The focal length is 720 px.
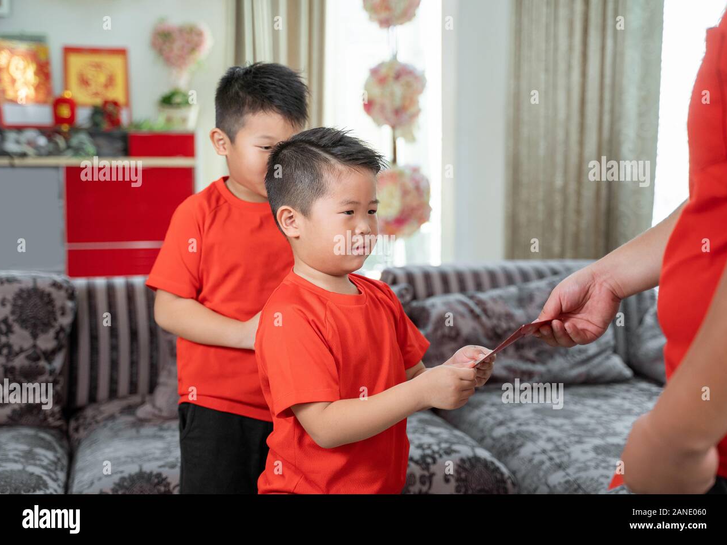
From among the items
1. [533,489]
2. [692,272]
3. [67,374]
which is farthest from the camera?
[67,374]

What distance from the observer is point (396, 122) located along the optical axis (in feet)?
6.77

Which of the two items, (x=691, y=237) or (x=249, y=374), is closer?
(x=691, y=237)

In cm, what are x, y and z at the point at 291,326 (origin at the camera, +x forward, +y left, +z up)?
(78, 8, -6)

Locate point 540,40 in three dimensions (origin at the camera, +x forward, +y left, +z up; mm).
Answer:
(3560, -871, 1139)

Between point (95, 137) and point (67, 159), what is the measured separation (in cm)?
34

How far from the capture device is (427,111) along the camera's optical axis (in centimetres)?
388

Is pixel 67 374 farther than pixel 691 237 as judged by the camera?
Yes

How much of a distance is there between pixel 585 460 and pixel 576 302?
0.91m

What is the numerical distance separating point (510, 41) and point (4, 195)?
2686 millimetres

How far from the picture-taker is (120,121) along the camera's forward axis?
4.04 meters

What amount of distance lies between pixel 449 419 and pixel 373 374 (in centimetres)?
134

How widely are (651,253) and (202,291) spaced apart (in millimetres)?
577

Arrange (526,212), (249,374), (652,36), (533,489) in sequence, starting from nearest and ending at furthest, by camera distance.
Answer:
(249,374)
(533,489)
(652,36)
(526,212)

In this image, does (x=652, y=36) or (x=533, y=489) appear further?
(x=652, y=36)

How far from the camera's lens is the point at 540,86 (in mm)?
3565

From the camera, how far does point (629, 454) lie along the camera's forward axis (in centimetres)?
53

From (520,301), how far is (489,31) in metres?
2.11

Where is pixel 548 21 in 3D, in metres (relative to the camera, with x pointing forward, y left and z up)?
(3.52, -0.90, 1.22)

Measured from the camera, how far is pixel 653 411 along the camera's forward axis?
506mm

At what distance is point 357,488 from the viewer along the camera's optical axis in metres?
0.81

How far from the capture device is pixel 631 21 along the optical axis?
3.17m

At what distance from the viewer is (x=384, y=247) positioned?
2504mm
